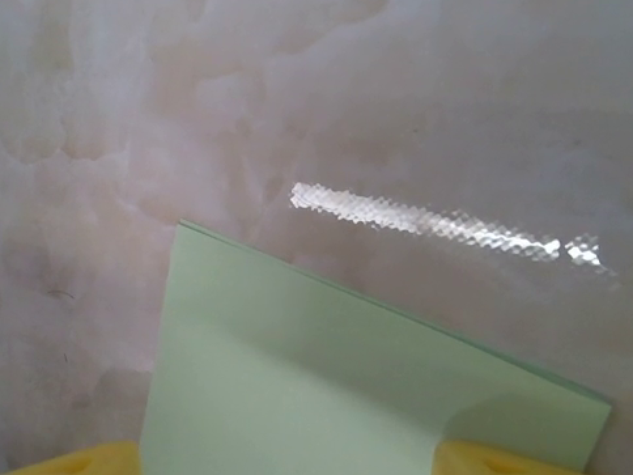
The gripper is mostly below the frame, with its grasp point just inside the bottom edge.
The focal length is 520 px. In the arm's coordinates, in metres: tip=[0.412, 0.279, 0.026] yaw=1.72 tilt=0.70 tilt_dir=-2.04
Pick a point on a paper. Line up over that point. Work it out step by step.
Paper: pixel (351, 397)
Going straight down, the gripper lands at: (333, 436)
Offset right in the picture ≈ 0.004 m
Offset up in the picture ≈ 0.008 m
Picture right, in the arm's axes = (cos(yaw), sin(yaw)) = (cos(1.72), sin(1.72)) = (-0.149, 0.989)
Picture up, in the arm's axes = (-sin(yaw), cos(yaw)) = (-0.989, -0.149)
Move = offset right × picture right + offset up × picture up = 0.004 × (-0.149, 0.989) + 0.008 × (-0.989, -0.149) = (-0.009, 0.003) m
Goal = tip + move = (0.412, 0.279) + (-0.009, 0.003) = (0.403, 0.282) m
Distance to move = √((-0.009)² + 0.003²) = 0.009 m
Lined up to begin with (within 0.02 m)? 0.009 < 0.02, so yes
